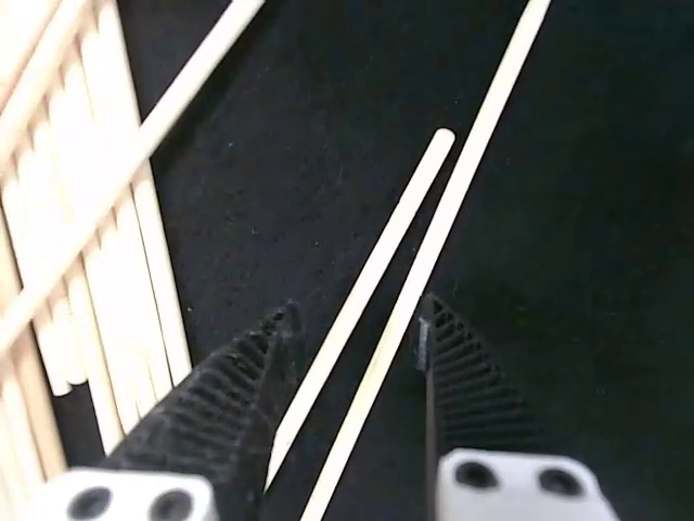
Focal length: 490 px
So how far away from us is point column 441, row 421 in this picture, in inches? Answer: 3.5 in from the camera.
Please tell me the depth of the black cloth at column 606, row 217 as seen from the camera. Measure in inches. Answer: 5.8 in or so.
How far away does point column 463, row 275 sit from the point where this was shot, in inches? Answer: I'd estimate 5.8 in.
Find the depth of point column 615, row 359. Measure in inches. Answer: Roughly 6.0 in from the viewpoint.
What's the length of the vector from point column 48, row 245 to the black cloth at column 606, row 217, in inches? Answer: Around 6.3 in.
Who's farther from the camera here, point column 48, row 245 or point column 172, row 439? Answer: Point column 48, row 245 is the more distant one.
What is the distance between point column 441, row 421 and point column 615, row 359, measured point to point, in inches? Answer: Around 3.6 in, point to point.
